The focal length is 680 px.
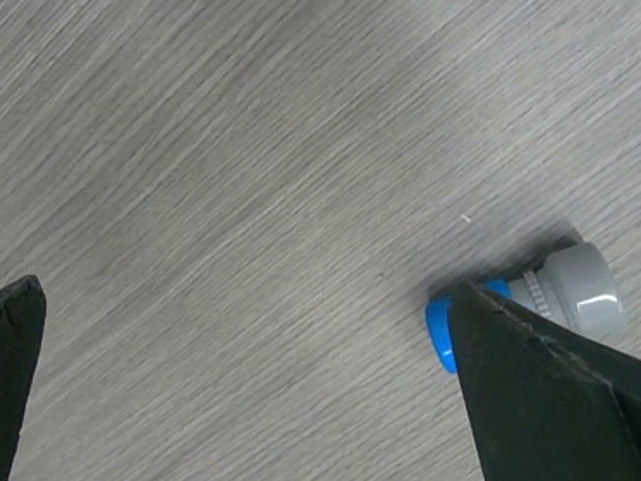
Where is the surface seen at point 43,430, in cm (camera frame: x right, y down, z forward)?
(-12.6, 8.6, 30.1)

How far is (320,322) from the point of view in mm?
275

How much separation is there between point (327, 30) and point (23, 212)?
0.144 m

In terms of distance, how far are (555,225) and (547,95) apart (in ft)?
0.159

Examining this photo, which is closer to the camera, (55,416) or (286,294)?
(286,294)

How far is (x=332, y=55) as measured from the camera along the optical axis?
244 millimetres

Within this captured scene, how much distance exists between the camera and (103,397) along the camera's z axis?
293mm

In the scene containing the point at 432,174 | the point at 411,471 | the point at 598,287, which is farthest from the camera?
the point at 411,471

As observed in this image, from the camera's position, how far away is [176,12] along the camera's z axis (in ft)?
0.799

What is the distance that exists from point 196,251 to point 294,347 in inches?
2.22

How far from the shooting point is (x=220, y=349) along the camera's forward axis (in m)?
0.282

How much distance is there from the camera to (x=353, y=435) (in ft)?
0.948

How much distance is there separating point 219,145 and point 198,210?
0.028 m

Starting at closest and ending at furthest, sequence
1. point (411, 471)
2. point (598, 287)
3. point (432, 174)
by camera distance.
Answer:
point (598, 287) < point (432, 174) < point (411, 471)

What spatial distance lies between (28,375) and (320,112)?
0.149 metres

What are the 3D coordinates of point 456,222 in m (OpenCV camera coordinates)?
(0.051, -0.007, 0.259)

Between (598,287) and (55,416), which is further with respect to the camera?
(55,416)

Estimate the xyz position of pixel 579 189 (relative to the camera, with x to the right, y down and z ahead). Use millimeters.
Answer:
(94, -19, 252)

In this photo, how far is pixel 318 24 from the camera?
9.51 inches

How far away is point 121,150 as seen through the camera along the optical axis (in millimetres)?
260

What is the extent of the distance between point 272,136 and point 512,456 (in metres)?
0.163

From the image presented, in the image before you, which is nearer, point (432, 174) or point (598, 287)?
point (598, 287)

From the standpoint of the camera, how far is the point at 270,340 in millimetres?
279
